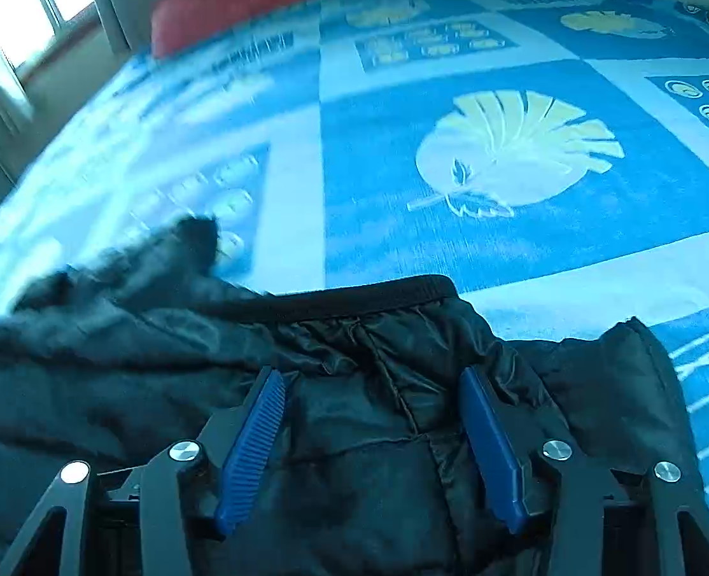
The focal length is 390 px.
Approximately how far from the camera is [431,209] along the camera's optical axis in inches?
7.93

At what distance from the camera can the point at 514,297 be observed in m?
0.155

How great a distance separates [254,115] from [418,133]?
0.183 metres

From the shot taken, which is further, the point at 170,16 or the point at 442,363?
the point at 170,16

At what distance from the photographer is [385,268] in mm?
187

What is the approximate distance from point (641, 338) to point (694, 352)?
0.116ft

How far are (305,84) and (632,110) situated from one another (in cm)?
30.2

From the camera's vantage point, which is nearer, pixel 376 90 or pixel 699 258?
pixel 699 258

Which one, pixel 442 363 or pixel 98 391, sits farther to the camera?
pixel 98 391

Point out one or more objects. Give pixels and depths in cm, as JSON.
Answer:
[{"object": "sleeve", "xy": [627, 377], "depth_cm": 10.2}]

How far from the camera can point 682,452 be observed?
82 millimetres

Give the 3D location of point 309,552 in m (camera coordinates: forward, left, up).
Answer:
(0.104, 0.015, -0.084)

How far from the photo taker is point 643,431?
9.1cm

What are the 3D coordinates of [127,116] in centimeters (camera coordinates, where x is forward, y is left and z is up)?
(57.9, 41.6, 30.7)

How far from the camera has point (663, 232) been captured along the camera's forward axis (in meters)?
0.145

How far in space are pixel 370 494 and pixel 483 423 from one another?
4.8cm

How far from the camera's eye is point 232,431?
83 millimetres

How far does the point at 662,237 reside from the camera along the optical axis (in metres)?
0.144
